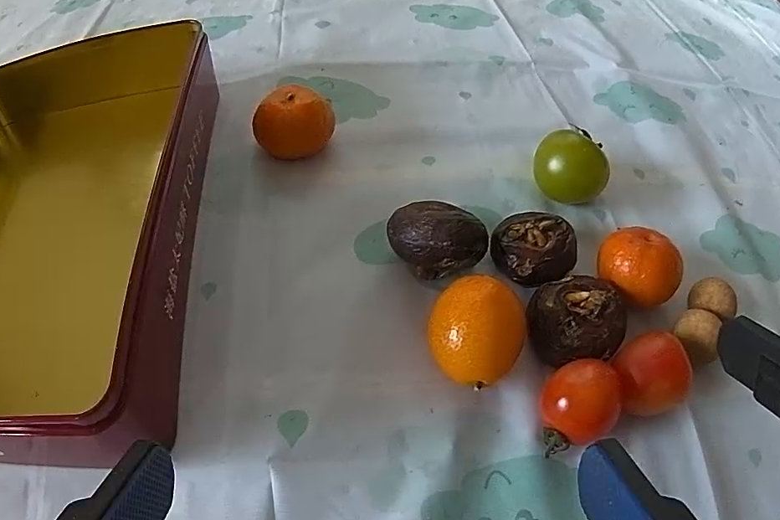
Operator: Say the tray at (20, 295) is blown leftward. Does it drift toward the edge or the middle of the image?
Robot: the edge
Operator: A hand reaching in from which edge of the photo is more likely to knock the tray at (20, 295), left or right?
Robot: left
